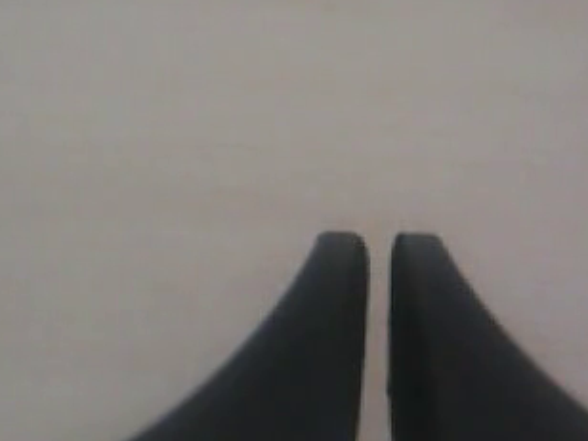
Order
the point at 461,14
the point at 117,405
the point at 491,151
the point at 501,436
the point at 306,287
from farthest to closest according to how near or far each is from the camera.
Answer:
1. the point at 461,14
2. the point at 491,151
3. the point at 117,405
4. the point at 306,287
5. the point at 501,436

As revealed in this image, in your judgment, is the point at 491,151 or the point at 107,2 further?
the point at 107,2

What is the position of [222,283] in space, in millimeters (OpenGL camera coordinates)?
(-29, -25, -400)

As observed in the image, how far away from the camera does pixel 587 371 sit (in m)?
0.354

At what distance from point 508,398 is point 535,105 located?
43.8 centimetres

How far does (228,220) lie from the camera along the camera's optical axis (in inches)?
16.96

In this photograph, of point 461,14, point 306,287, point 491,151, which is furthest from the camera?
point 461,14

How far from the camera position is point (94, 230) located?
43.1 centimetres

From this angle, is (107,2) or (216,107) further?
(107,2)

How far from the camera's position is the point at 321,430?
0.072m

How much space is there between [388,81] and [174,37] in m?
0.137

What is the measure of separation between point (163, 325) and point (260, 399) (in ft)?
1.020

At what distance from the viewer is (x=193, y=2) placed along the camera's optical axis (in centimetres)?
60.2

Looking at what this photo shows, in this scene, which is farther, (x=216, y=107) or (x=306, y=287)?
(x=216, y=107)

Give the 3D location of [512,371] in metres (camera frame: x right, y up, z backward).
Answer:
(0.019, -0.013, -0.082)

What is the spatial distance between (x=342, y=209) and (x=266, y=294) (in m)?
0.063

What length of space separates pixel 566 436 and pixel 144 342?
1.044 feet

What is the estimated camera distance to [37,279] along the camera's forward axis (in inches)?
16.09

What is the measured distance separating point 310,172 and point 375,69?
10.4 cm

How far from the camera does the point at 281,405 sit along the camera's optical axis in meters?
0.077

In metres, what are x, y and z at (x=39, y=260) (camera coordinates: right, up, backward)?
(-0.106, -0.015, -0.417)

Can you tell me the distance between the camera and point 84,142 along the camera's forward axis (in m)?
0.485

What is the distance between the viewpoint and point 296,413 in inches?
2.95
